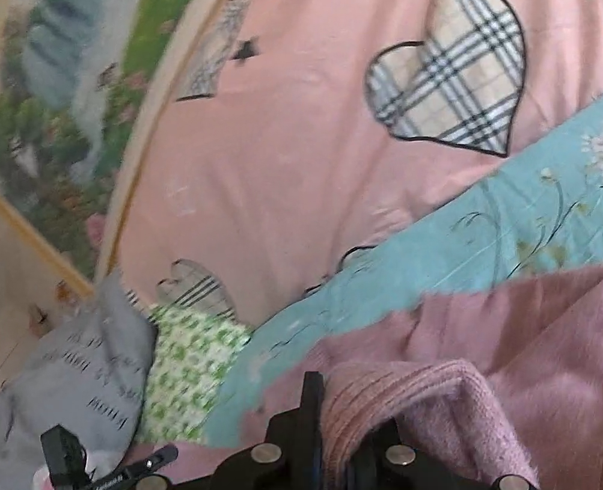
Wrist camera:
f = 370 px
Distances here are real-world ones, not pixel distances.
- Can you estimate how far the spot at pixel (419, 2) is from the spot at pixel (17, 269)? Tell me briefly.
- Just about 2274 mm.
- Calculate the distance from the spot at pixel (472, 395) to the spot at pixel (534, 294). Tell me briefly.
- Looks like 161 mm.
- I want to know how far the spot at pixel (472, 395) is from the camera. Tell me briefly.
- 95 mm from the camera.
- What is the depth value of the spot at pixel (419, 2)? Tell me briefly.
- Close to 299 mm.
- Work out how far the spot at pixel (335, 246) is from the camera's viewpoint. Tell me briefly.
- 492 mm or so.
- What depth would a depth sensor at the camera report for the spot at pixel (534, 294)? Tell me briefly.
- 214 mm or so.
